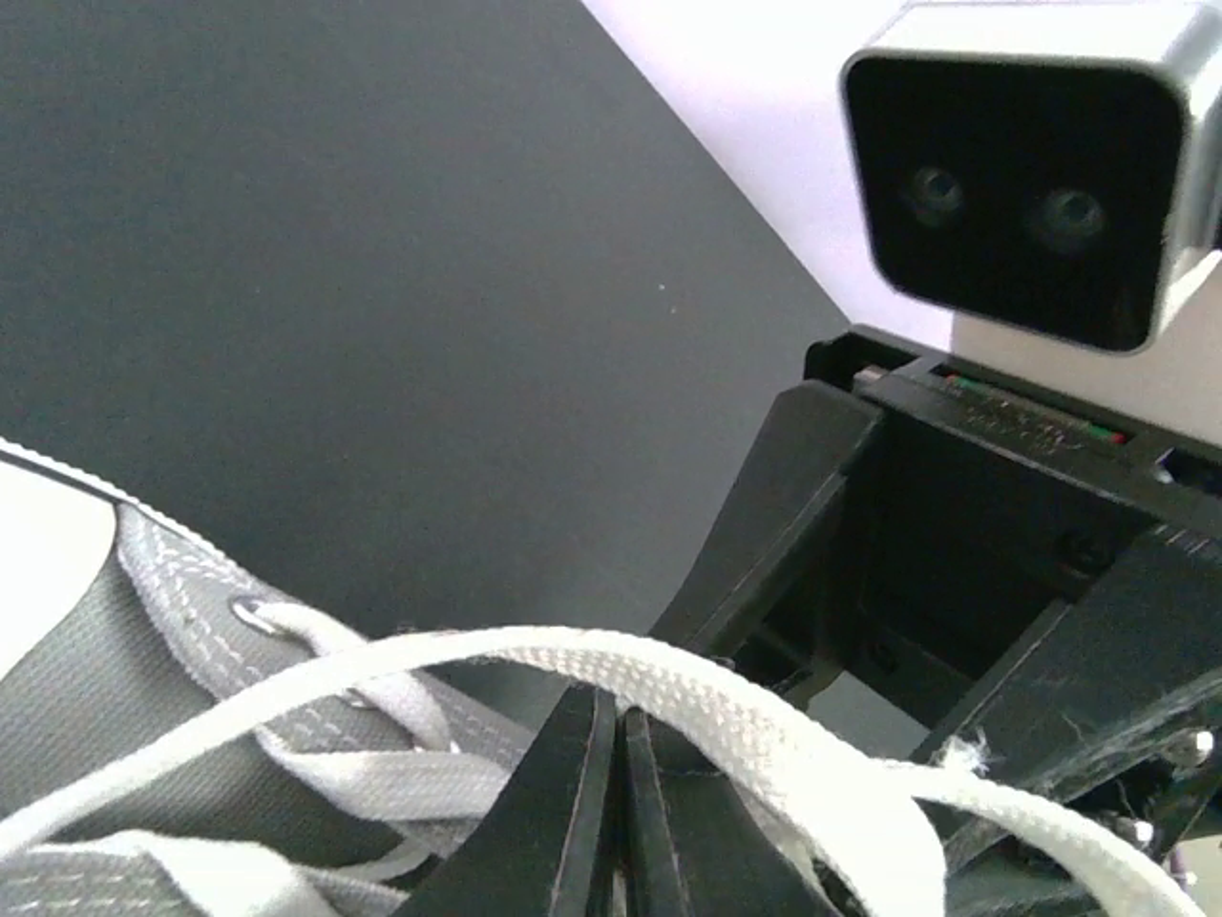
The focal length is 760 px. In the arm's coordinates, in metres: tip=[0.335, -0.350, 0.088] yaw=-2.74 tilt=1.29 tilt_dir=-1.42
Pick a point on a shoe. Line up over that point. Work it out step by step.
Shoe: pixel (218, 755)
Where the gripper would land: (499, 780)
Error right in the picture ~ -0.036 m
Error up in the picture ~ -0.003 m
Picture right, in the arm's axes = (cos(yaw), sin(yaw)) = (cos(-2.74), sin(-2.74)) = (-0.920, -0.391)
Picture up, in the arm's axes = (-sin(yaw), cos(yaw)) = (0.391, -0.920)
Move = error right * picture right + error up * picture up = -0.036 * (-0.920, -0.391) + (-0.003) * (0.391, -0.920) = (0.032, 0.017) m
Goal = tip + move = (0.335, -0.350) + (0.032, 0.017) = (0.367, -0.333) m
Length of the move = sqrt(0.032**2 + 0.017**2) = 0.036 m
Lined up to begin with (within 0.02 m)? 0.036 >= 0.02, so no
